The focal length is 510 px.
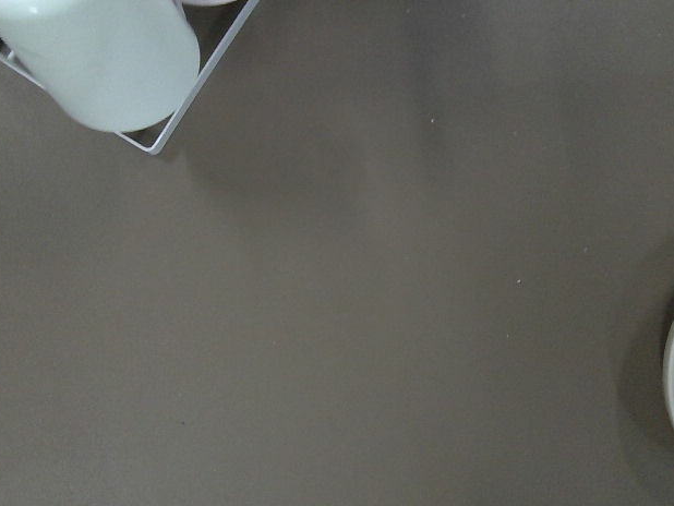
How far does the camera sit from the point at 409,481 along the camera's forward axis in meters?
0.35

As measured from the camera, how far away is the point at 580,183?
14.24 inches

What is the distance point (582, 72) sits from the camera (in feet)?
1.18

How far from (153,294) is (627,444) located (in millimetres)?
353

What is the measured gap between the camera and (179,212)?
333mm

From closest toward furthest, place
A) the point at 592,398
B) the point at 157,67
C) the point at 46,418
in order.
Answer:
the point at 157,67
the point at 46,418
the point at 592,398

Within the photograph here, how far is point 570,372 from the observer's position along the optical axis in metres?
0.36

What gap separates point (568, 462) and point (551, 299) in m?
0.12

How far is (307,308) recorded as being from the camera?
0.34 metres

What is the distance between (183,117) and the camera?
1.091 feet

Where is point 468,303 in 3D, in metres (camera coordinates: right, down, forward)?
(0.092, 0.035, 0.355)

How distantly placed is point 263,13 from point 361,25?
0.216 ft

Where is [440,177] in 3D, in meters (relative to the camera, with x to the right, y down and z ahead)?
(0.071, -0.052, 0.351)

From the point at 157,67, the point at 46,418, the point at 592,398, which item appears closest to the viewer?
the point at 157,67

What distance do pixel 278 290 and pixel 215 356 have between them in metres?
0.06

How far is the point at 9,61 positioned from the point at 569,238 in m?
0.38

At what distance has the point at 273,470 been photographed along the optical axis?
0.34m

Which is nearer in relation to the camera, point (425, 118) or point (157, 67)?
point (157, 67)

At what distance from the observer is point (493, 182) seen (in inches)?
13.99

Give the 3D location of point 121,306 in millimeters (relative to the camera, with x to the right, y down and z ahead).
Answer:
(-141, 35, 330)

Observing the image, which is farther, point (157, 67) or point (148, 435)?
point (148, 435)

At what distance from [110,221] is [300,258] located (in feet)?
0.41
